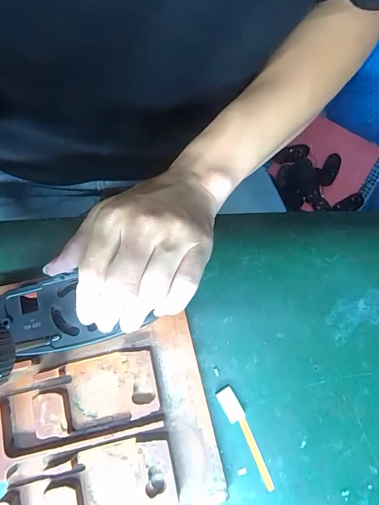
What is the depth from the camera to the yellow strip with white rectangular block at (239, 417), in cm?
22.3
